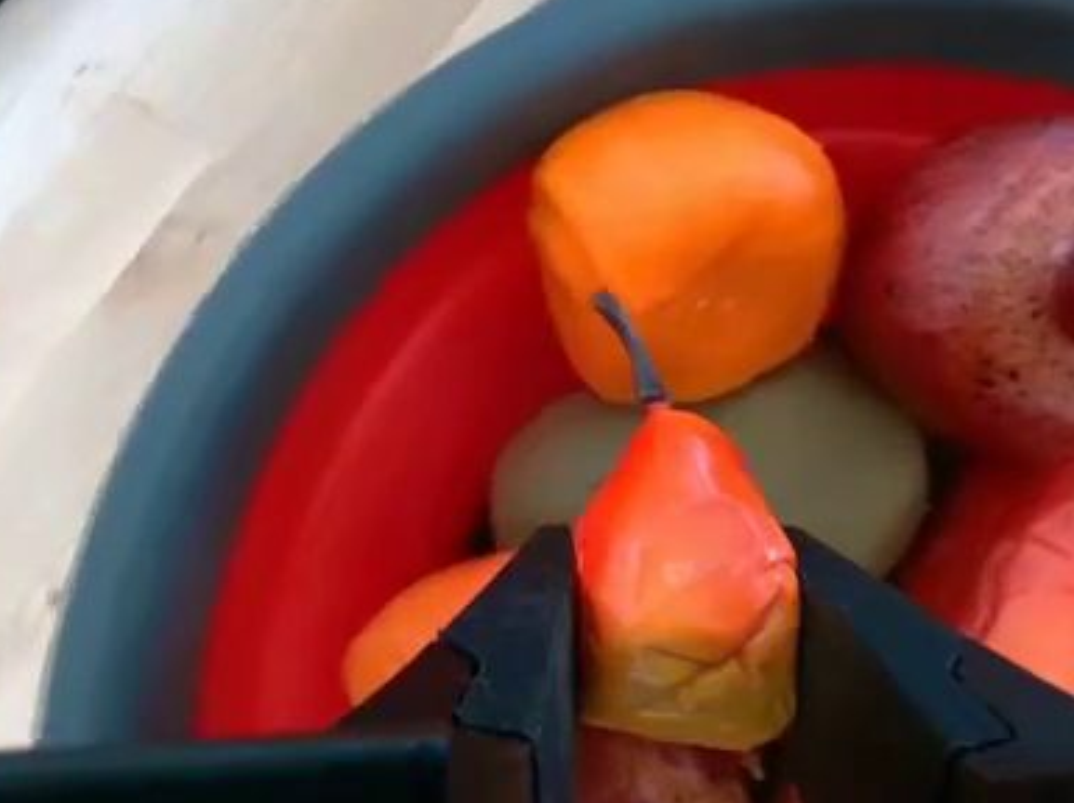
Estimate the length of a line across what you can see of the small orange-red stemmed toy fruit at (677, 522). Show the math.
Physical span ~ 2.2 cm
Edges: (576, 522), (776, 522)
Span in the image = 776 - 576 = 200 px
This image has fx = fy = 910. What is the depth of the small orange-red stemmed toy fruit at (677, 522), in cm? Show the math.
Depth = focal length * physical span / span in the image = 910 * 2.2 / 200 = 10.0 cm
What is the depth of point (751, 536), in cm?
9.4
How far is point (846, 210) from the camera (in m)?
0.13
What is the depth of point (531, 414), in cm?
14.0
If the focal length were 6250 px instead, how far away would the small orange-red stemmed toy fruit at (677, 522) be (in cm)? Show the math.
Depth = focal length * physical span / span in the image = 6250 * 2.2 / 200 = 68.8 cm
